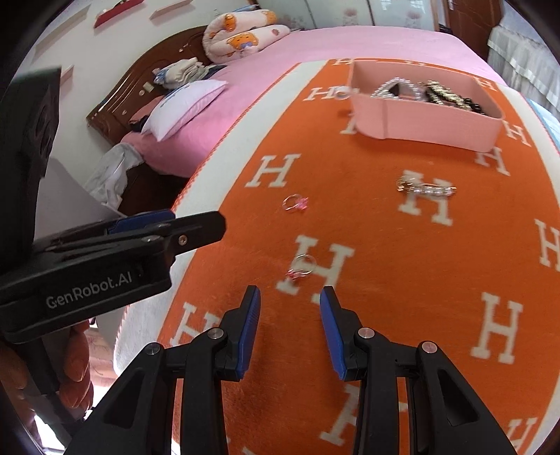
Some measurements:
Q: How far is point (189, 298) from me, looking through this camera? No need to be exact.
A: 18 centimeters
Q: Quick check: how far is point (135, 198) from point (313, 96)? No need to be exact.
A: 115 centimeters
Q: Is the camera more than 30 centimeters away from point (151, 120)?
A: yes
